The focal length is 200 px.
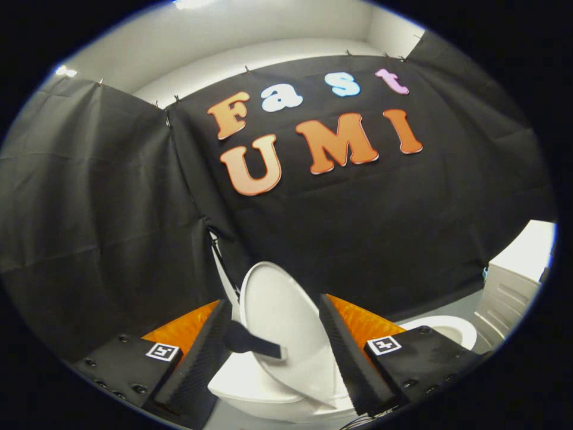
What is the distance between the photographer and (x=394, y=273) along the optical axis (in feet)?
2.894

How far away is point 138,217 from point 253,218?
57.7 centimetres

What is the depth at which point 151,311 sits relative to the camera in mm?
532

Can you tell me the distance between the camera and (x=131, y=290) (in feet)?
1.636

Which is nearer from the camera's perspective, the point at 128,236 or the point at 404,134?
the point at 128,236

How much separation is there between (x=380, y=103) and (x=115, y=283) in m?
1.574

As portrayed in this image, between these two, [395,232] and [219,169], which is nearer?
[395,232]

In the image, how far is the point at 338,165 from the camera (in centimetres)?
89.4

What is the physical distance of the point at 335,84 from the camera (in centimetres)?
87.3

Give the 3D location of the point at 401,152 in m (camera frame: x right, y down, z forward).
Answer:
(0.604, -0.374, 0.843)

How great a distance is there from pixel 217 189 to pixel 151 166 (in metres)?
0.408

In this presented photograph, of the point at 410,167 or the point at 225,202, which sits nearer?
the point at 410,167

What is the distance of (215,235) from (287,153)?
2.160 ft

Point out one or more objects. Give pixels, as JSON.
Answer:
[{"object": "grey floor", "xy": [451, 311]}, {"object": "white cabinet", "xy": [517, 281]}, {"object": "white toilet lid", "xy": [280, 319]}]

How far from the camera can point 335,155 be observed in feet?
2.922

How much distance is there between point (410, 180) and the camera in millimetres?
842

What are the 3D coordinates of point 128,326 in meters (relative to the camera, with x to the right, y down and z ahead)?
(-0.544, 0.444, 0.399)

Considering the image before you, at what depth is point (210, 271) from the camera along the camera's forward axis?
0.950 metres
